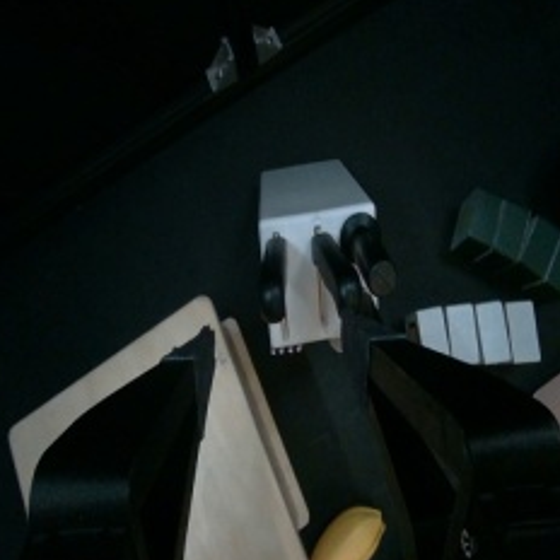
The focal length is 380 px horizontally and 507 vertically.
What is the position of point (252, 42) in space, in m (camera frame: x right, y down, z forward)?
(-0.024, -0.156, 0.327)

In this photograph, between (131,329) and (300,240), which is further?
(131,329)

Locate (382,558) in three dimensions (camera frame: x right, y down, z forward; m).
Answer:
(0.085, 0.173, 0.313)

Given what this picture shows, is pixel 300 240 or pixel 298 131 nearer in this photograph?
pixel 300 240

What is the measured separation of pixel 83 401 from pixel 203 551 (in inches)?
4.02

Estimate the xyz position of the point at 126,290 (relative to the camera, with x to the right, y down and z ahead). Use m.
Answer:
(-0.145, 0.008, 0.354)

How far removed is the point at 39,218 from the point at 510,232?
418 mm

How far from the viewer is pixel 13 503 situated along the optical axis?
0.335 metres

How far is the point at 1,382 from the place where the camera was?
350 mm

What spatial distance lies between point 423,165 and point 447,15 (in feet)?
0.391

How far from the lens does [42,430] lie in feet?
0.769

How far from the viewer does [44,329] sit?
35.4cm

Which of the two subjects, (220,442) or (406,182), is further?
(406,182)

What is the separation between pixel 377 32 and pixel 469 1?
92 mm

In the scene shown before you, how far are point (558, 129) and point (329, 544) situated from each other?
1.123 feet

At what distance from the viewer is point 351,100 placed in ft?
1.197

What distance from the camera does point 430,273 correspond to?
13.48 inches

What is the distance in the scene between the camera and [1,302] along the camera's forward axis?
0.359 metres

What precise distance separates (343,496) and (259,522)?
0.407ft

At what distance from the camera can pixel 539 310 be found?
0.333 m

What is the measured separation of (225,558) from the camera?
220 mm
